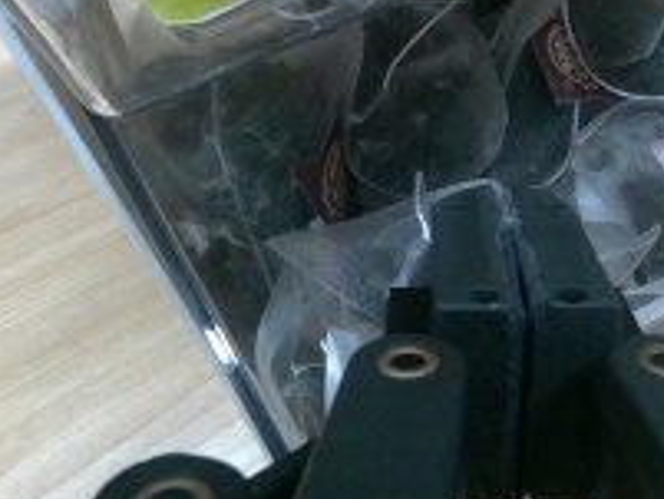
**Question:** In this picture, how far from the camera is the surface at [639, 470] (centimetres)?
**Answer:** approx. 6.3 cm

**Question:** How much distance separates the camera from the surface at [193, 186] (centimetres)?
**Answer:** approx. 13.7 cm

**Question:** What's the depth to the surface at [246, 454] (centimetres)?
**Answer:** approx. 19.7 cm

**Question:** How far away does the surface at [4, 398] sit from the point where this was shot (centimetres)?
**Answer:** approx. 22.4 cm

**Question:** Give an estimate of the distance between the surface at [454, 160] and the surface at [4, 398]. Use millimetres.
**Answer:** approx. 158 mm

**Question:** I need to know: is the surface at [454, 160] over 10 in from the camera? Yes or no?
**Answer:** no

